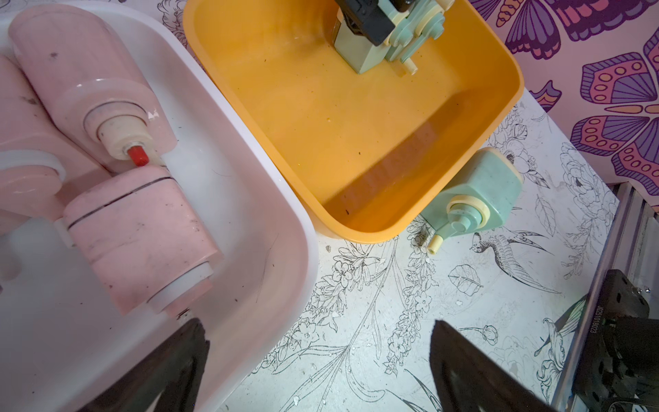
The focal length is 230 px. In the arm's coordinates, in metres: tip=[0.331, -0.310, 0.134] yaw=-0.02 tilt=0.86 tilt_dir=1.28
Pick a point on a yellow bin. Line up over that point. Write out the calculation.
Yellow bin: pixel (369, 139)
Going straight down, the gripper lands at: (294, 319)
Error right in the picture ≈ 0.098 m
Error up in the picture ≈ 0.176 m
Picture right, in the arm's axes = (cos(yaw), sin(yaw)) = (cos(-0.02), sin(-0.02)) = (1.000, -0.020)
Picture up, in the arm's axes = (-sin(yaw), cos(yaw)) = (0.020, 1.000)
Move = error right × picture right + error up × picture up = 0.098 × (1.000, -0.020) + 0.176 × (0.020, 1.000) = (0.102, 0.174) m
Goal = tip + move = (0.331, -0.310) + (0.102, 0.174) = (0.433, -0.136) m
Distance to move = √(0.102² + 0.174²) = 0.202 m
Lined up already (within 0.02 m)? 0.202 ≥ 0.02, so no
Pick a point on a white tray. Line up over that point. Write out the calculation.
White tray: pixel (69, 344)
Going straight down, the gripper lands at: (294, 319)
Error right in the picture ≈ -0.142 m
Error up in the picture ≈ -0.017 m
Picture right, in the arm's axes = (cos(yaw), sin(yaw)) = (cos(-0.02), sin(-0.02)) = (1.000, -0.020)
Picture up, in the arm's axes = (-sin(yaw), cos(yaw)) = (0.020, 1.000)
Move = error right × picture right + error up × picture up = -0.142 × (1.000, -0.020) + (-0.017) × (0.020, 1.000) = (-0.142, -0.014) m
Goal = tip + move = (0.331, -0.310) + (-0.142, -0.014) = (0.189, -0.324) m
Distance to move = √((-0.142)² + (-0.014)²) = 0.143 m
Lined up already (within 0.02 m)? 0.143 ≥ 0.02, so no
